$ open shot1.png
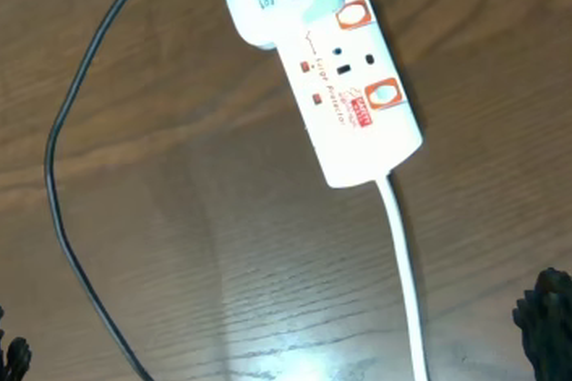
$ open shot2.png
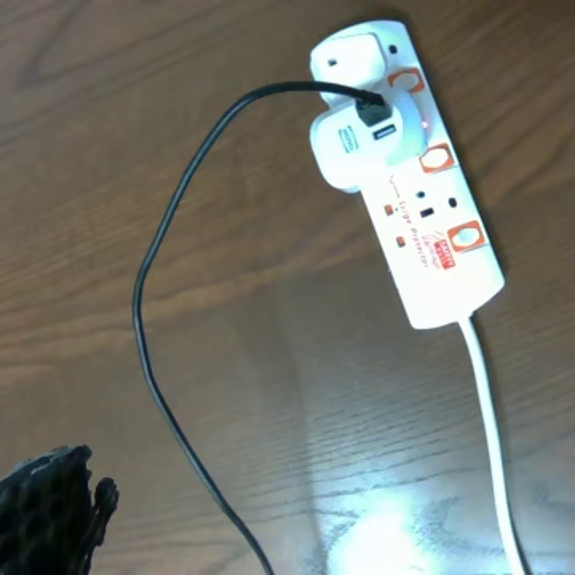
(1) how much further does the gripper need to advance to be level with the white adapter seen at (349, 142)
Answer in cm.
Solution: About 24.9 cm.
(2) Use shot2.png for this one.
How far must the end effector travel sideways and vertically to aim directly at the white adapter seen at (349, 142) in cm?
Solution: 1.1 cm right, 1.9 cm up.
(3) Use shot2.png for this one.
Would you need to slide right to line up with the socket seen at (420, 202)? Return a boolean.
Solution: True
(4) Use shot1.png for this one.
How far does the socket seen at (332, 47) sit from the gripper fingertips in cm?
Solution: About 26.7 cm.
